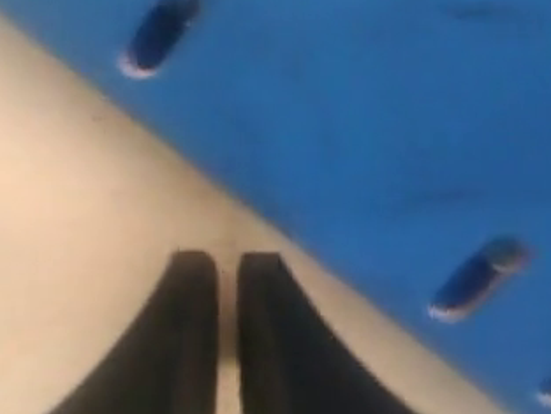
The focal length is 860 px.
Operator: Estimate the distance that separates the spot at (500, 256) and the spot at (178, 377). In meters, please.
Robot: 0.049 m
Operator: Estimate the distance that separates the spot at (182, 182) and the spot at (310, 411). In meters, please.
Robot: 0.068 m
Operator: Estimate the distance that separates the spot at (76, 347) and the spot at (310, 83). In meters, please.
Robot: 0.060 m
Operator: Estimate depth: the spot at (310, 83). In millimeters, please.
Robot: 110 mm
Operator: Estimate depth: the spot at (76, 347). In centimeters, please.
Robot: 14.0 cm
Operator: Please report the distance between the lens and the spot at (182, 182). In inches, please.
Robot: 5.7 in
